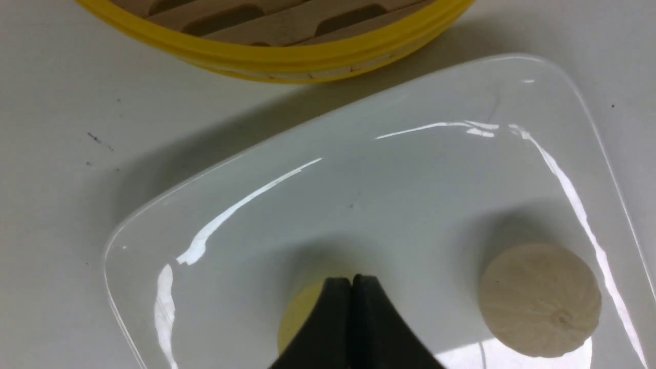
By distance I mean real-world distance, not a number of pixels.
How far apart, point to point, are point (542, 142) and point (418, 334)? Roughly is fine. 0.11 m.
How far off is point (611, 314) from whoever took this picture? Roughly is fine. 0.23 m.
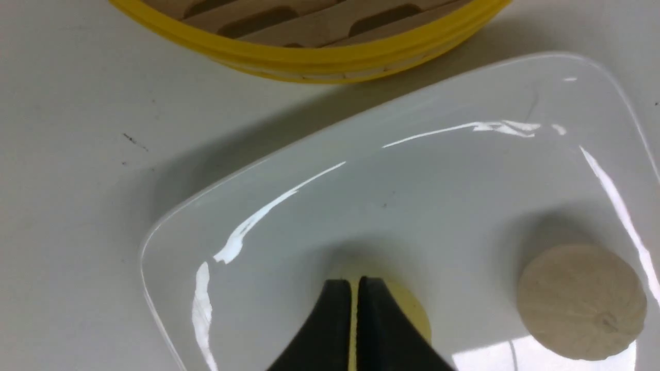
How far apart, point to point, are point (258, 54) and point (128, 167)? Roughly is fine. 0.11 m.
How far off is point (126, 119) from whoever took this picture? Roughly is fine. 0.23 m.
